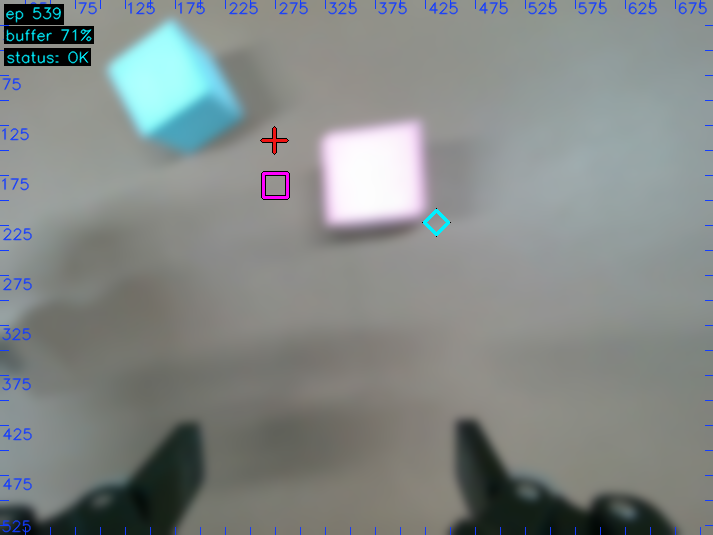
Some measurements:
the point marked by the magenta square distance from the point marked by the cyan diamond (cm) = 13.2
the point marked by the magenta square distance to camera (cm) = 35.1
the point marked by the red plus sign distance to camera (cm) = 35.0
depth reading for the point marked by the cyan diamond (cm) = 33.0
